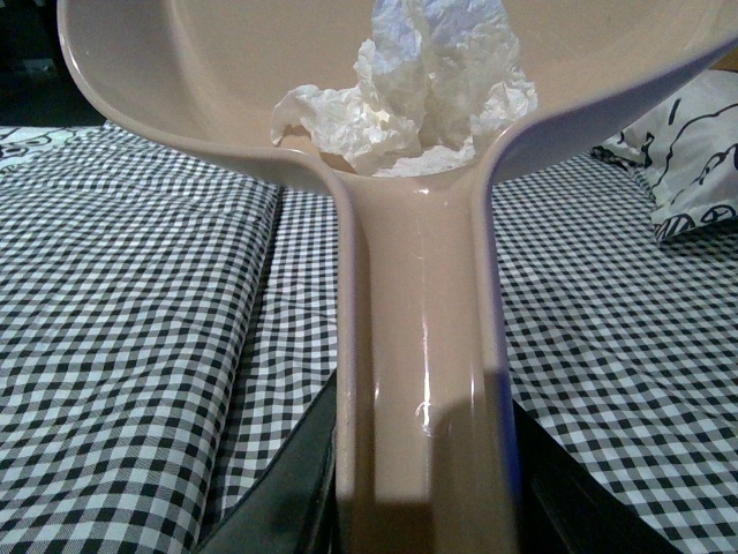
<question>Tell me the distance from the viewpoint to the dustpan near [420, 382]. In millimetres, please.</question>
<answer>about 82 mm</answer>
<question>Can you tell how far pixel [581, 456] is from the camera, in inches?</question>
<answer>about 16.3 in</answer>
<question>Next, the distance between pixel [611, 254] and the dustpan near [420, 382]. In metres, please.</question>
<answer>about 0.714 m</answer>
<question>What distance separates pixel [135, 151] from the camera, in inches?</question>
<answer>about 36.7 in</answer>
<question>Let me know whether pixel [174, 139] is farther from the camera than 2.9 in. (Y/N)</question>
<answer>Y</answer>
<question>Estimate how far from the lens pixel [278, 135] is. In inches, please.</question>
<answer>about 6.4 in</answer>
